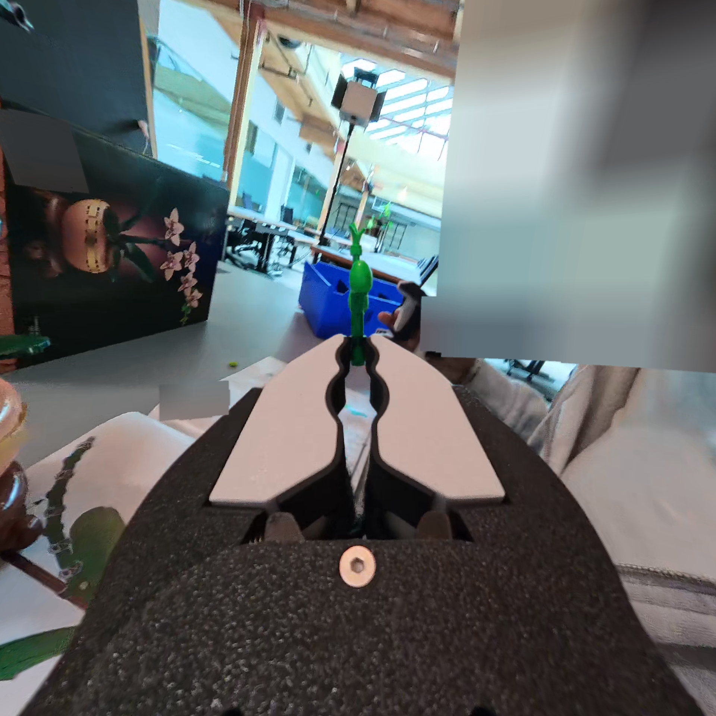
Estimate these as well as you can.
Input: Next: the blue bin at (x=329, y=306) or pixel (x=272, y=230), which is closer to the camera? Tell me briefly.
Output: Closer: the blue bin at (x=329, y=306)
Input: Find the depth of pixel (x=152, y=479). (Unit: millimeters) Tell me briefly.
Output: Looks like 190 millimetres.
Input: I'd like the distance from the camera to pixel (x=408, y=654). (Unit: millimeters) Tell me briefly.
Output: Pixel (x=408, y=654) sits about 41 millimetres away.
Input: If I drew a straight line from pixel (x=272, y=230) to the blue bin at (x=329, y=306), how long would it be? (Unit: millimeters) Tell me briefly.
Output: Around 3679 millimetres.
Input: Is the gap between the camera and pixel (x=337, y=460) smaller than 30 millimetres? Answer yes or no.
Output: no
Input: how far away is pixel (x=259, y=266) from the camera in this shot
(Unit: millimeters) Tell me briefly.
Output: Around 4293 millimetres.
